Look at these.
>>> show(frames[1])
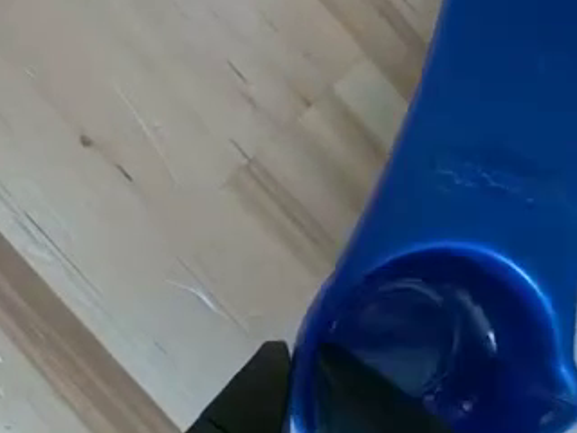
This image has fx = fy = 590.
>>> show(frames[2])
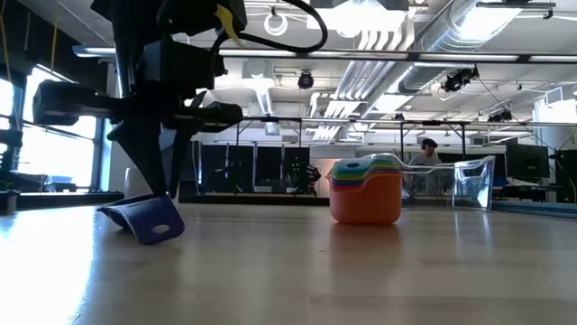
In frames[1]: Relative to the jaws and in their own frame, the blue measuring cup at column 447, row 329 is 0.027 metres to the right, 0.007 metres up and 0.004 metres forward.
